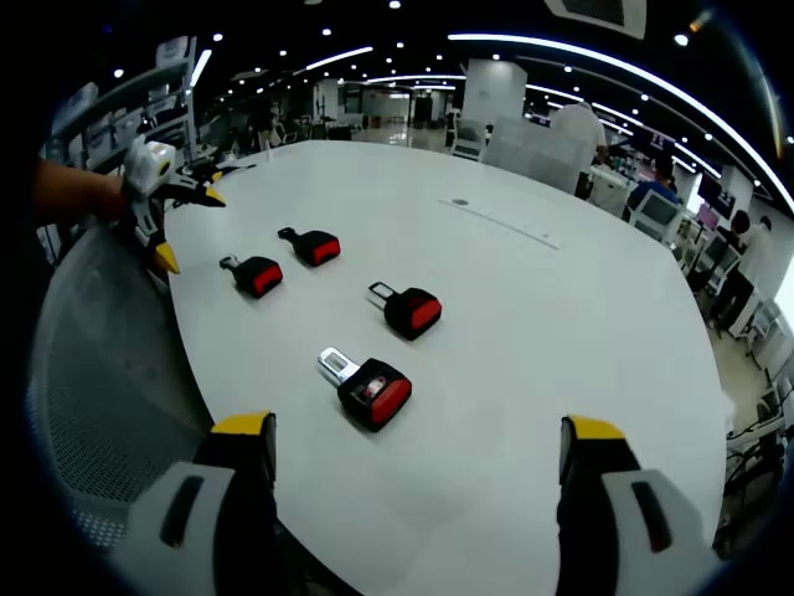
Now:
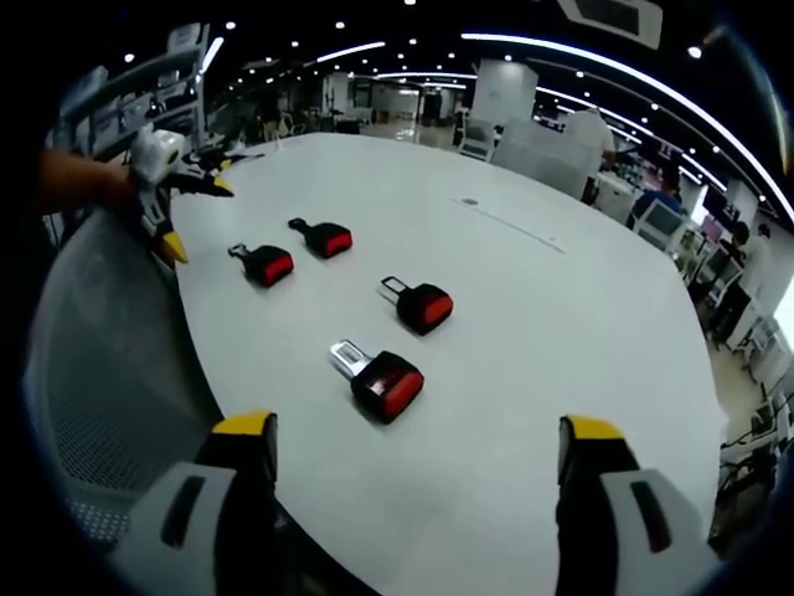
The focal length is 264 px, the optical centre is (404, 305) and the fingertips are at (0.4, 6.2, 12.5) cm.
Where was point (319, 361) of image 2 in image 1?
[308, 370]
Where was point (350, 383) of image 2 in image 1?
[337, 391]
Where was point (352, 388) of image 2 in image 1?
[340, 396]
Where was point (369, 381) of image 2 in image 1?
[354, 390]
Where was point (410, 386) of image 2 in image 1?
[397, 393]
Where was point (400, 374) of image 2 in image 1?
[386, 381]
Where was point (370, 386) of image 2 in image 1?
[356, 395]
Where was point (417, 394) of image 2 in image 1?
[406, 400]
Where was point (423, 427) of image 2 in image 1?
[414, 433]
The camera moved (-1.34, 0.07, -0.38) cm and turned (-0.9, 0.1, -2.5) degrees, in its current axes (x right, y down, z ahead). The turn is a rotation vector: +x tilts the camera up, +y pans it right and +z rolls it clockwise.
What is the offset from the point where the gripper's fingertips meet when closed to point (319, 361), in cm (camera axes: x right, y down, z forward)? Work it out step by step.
Same point in image 1: (308, 370)
Lens distortion: too large to triangulate
Depth by eye ≈ 24.0 cm
Right of the camera ≈ -8.2 cm
Down from the camera ≈ 5.4 cm
Offset = (right, down, depth) - fingertips = (-8.2, 5.4, 24.0) - (0.4, 6.2, 12.5) = (-8.6, -0.8, 11.5) cm
Would closing now pinch that exact spot? no
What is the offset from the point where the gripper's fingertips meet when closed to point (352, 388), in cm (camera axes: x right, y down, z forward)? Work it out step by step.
Same point in image 1: (340, 396)
Lens distortion: too large to triangulate
Depth by eye ≈ 20.6 cm
Right of the camera ≈ -4.3 cm
Down from the camera ≈ 6.7 cm
Offset = (right, down, depth) - fingertips = (-4.3, 6.7, 20.6) - (0.4, 6.2, 12.5) = (-4.7, 0.5, 8.1) cm
Would closing now pinch that exact spot? no
